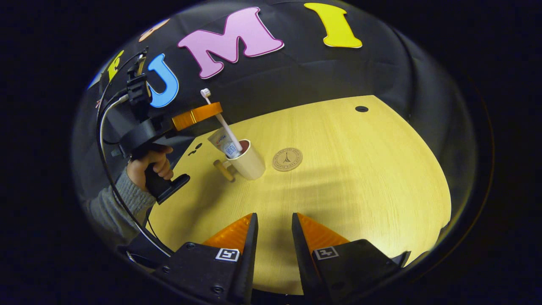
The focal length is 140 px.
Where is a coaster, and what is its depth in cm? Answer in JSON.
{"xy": [288, 157], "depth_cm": 38.5}
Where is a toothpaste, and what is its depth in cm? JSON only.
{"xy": [221, 140], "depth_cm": 31.0}
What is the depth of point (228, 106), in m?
0.602
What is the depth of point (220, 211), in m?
0.328
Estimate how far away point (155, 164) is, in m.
0.180
